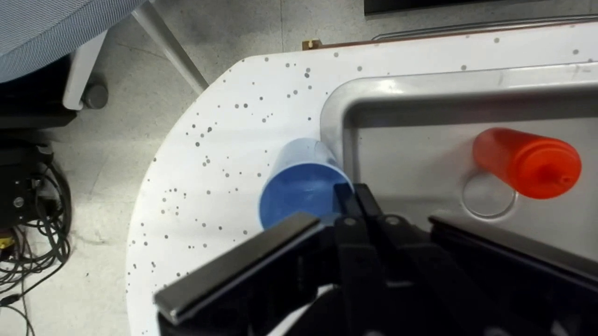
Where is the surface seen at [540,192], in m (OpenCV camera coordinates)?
(0.132, 0.013, 0.188)

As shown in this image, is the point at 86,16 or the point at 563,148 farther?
the point at 86,16

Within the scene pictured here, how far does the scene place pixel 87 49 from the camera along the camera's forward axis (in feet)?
2.505

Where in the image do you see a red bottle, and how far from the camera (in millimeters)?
(518,158), 192 millimeters

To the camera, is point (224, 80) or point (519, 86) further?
point (224, 80)

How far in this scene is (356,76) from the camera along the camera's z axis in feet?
0.737

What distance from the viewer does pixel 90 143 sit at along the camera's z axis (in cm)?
94.6

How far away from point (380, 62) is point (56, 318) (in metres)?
1.277

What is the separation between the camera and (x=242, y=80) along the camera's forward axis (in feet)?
0.794

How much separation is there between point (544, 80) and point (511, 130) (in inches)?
1.85

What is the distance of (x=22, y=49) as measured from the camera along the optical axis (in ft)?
1.320

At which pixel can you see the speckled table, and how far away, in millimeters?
(178, 242), 270 millimeters

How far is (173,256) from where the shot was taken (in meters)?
0.272

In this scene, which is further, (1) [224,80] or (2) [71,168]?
(2) [71,168]

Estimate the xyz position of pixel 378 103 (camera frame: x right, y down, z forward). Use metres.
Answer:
(0.054, -0.044, 0.232)

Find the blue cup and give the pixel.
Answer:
[299, 196]

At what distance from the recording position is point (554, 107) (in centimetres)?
26.0

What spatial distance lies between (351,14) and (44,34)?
1.864 feet

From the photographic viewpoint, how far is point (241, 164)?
25.1 cm

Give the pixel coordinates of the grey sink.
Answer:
(421,85)

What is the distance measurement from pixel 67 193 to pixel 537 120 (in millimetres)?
1121
